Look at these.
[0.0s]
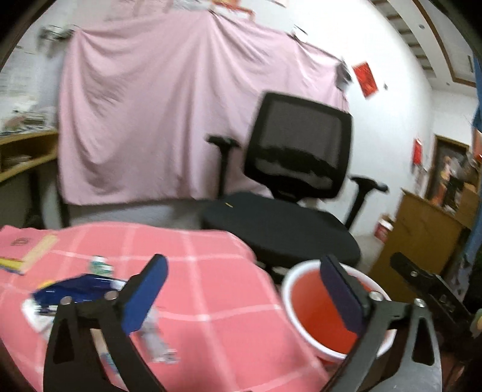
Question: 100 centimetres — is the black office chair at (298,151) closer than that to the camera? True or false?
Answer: True.

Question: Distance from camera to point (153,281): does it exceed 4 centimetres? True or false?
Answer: True.

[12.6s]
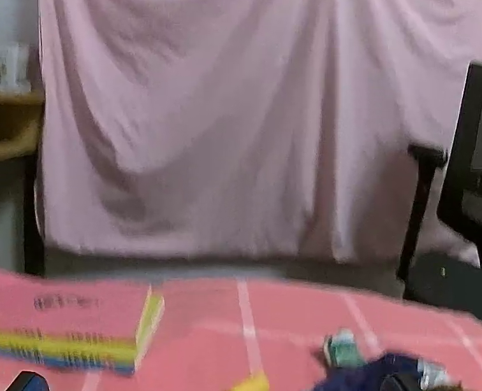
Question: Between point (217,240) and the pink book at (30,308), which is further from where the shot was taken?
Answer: Point (217,240).

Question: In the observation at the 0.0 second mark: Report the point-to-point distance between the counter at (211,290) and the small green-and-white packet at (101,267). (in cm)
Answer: 16.3 centimetres.

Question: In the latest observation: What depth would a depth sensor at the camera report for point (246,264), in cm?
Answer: 112.5 centimetres.

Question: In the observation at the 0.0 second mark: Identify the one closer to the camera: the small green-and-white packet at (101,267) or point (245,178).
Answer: The small green-and-white packet at (101,267).

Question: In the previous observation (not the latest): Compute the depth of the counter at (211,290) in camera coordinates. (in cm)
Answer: 23.5 centimetres.

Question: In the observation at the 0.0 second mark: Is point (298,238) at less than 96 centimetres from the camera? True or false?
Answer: True.

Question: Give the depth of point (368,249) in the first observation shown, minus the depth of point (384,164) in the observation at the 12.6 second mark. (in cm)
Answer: 54.6 centimetres.

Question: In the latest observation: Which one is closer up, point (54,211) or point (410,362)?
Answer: Point (410,362).

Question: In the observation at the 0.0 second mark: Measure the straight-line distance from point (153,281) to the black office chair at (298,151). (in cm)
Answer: 79.1 centimetres.

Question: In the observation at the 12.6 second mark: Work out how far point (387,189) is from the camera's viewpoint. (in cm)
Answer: 105.6 centimetres.

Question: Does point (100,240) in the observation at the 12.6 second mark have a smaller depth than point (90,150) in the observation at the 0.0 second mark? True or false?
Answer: False.

